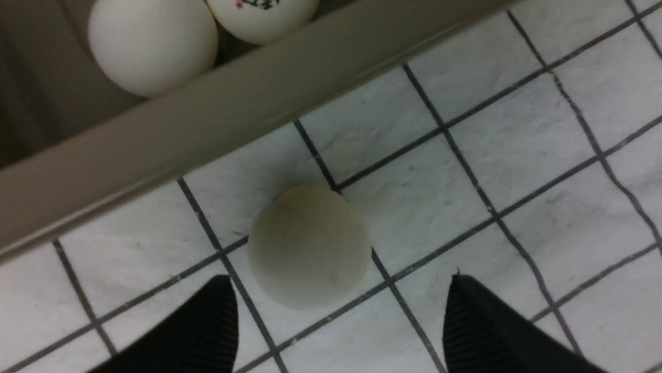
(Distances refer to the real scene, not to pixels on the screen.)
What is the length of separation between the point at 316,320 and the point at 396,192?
0.180 feet

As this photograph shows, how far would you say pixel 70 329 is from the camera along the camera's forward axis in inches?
6.28

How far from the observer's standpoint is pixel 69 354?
15.8cm

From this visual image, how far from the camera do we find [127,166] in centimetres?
8.1

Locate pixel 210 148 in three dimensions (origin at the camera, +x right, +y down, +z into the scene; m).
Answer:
(-0.022, -0.008, 0.083)

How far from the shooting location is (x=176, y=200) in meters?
0.168

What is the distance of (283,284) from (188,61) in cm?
7.3

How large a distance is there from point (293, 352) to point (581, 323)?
0.346ft

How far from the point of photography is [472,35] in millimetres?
186

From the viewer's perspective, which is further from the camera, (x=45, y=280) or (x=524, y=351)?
(x=45, y=280)

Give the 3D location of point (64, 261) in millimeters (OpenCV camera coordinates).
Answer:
(-93, 24, 163)

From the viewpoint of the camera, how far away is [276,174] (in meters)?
0.172

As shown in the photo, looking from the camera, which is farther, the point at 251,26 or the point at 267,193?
the point at 267,193

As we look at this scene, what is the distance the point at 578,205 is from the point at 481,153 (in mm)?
42

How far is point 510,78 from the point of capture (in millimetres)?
184

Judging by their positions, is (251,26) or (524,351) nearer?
(524,351)

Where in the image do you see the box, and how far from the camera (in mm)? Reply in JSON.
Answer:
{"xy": [170, 125], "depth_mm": 82}

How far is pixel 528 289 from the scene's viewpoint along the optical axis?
0.566ft
